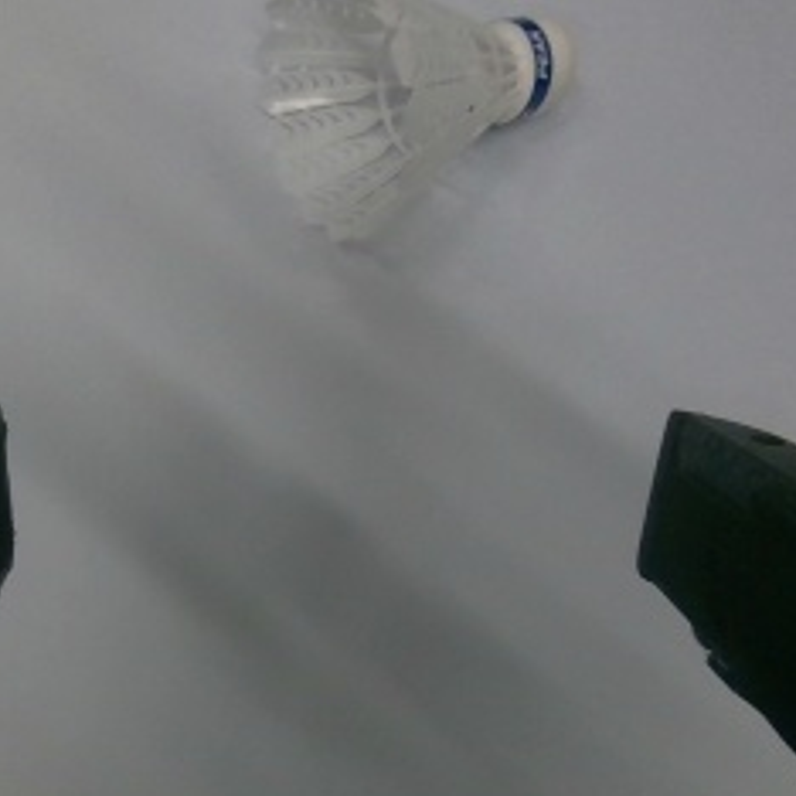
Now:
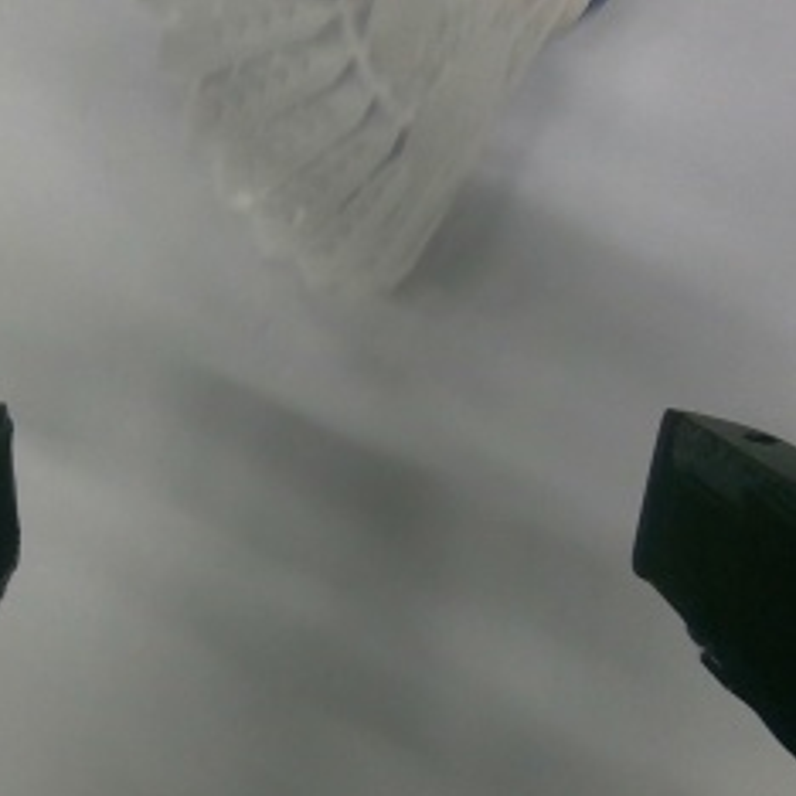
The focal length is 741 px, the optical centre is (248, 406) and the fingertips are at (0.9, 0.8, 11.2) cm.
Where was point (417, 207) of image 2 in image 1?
[398, 191]
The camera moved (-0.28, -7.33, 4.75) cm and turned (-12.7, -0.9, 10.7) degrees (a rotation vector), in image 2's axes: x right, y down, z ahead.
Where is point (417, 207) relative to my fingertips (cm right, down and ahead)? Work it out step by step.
Same point in image 1: (398, 191)
Lens distortion: small
With the camera's turn undone = (398, 191) rotated by (12.7, 0.9, -10.7) degrees = (363, -32)
Parallax in y = -32 - 207 = -239 px
Pixels from centre = -32 - 406 = -438 px
Depth = (focal length * move down - pixels from centre * move ahead) / parallax = (741 * (-7.33) - (-438) * 4.75) / (-239) = (-5431.53 - (-2080.5)) / (-239) = -3351.03 / (-239) = 14.0 cm
Right of the camera = (x - centre x) * depth / focal length = (417 - 248) * 14.0 / 741 = 3.2 cm
Down from the camera = (y - centre y) * depth / focal length = (207 - 406) * 14.0 / 741 = -3.8 cm
From the fingertips = (right, down, depth) - fingertips = (3.2, -3.8, 14.0) - (0.9, 0.8, 11.2) = (2.3, -4.6, 2.8) cm
Between the fingers? no
